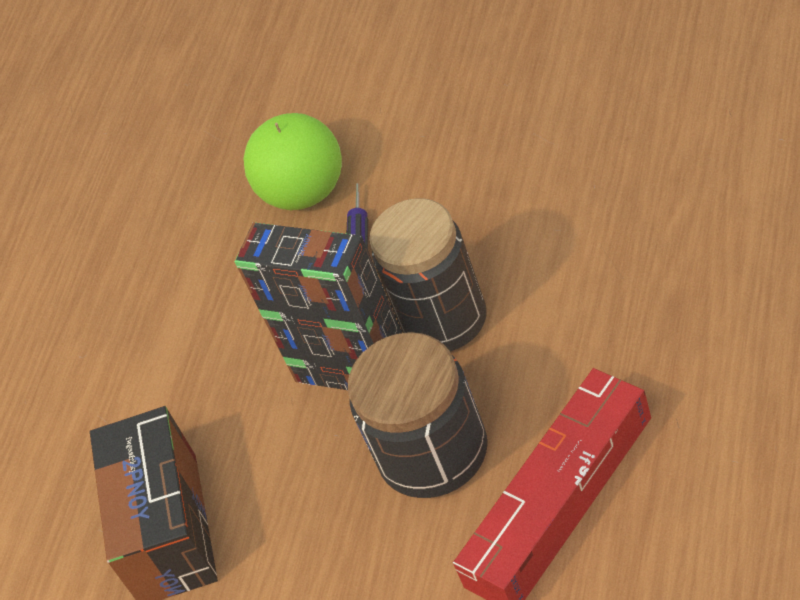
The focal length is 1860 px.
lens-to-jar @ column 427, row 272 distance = 1.41 meters
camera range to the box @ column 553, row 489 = 1.34 meters
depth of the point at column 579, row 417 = 1.37 meters
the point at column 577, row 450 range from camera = 1.36 meters
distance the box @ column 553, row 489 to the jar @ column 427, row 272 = 0.19 meters
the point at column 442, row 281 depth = 1.42 meters
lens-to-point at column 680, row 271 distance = 1.48 meters
